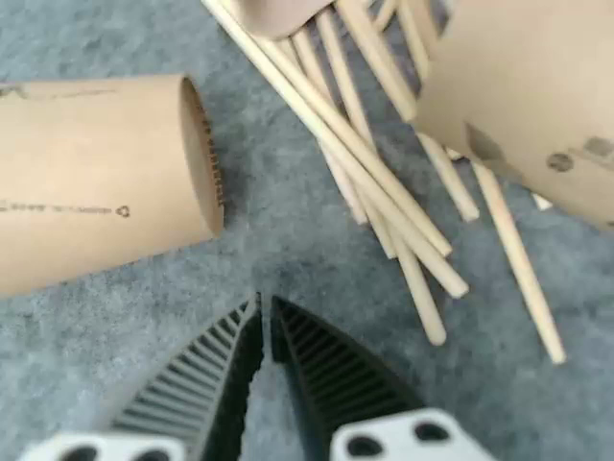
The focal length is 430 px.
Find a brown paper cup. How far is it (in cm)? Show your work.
Pixel: (109, 177)
Opposite edges: (102, 80), (112, 266)
Size in pixels = sqrt((112 - 102)**2 + (266 - 80)**2) = 186 px
Physical size ~ 5.3 cm
Distance from the camera = focal length * physical size / size in pixels = 430 * 5.3 / 186 = 12.3 cm
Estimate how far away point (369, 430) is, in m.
0.07
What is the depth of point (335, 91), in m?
0.15
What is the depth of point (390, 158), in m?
0.14
